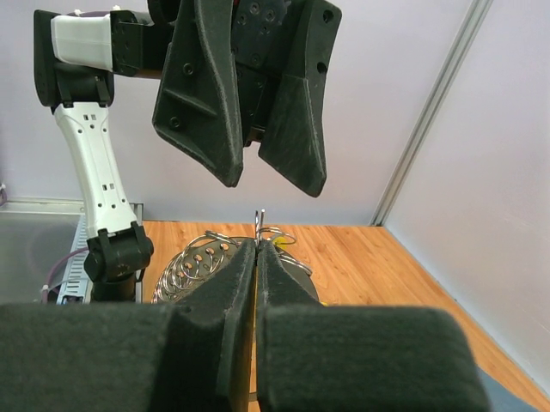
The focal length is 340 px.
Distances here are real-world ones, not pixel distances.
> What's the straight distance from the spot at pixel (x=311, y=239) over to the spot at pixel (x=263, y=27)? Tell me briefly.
29.3 inches
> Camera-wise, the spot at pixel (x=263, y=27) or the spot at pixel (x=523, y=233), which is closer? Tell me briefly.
Should be the spot at pixel (x=263, y=27).
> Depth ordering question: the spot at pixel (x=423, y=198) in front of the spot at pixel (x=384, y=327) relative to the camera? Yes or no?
no
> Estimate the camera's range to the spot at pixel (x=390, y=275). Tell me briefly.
The spot at pixel (x=390, y=275) sits about 33.1 inches away.
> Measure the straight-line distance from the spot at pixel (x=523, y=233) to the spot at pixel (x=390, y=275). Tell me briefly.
Roughly 11.7 inches in a straight line.
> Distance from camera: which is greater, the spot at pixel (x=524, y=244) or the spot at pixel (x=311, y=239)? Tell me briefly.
The spot at pixel (x=311, y=239).
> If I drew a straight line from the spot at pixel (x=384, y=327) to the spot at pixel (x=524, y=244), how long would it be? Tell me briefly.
Close to 33.4 inches.
